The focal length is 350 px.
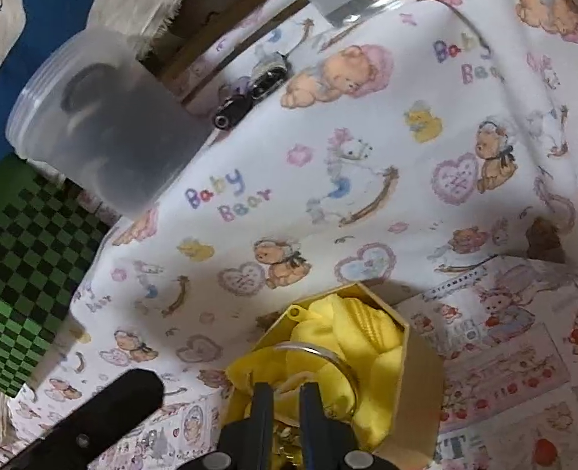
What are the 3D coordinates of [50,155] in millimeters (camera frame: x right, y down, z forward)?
(-141, -55, 172)

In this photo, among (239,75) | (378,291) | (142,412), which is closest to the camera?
(142,412)

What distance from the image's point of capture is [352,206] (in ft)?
0.536

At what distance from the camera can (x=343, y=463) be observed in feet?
0.230

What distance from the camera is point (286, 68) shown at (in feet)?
0.528

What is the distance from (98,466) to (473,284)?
1.483 ft

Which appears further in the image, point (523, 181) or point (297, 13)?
point (297, 13)

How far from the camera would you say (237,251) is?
18.8 cm

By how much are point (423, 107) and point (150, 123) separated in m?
0.138

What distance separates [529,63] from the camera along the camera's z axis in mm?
109

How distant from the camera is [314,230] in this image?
0.579ft

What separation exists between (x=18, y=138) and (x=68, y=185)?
0.442ft

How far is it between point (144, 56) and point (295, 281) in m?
0.185

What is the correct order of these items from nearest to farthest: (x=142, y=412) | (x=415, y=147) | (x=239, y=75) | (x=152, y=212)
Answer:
(x=142, y=412)
(x=415, y=147)
(x=152, y=212)
(x=239, y=75)

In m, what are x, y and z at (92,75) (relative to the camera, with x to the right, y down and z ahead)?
(-0.101, -0.091, 0.152)

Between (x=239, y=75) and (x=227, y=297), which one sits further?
(x=239, y=75)

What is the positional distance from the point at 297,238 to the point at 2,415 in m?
0.494

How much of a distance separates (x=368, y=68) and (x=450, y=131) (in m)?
0.047

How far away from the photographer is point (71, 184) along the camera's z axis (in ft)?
0.927

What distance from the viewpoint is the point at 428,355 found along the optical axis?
0.143 metres

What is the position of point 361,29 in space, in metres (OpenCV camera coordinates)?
(0.030, -0.090, 0.130)

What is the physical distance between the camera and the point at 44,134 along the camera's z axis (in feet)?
0.525
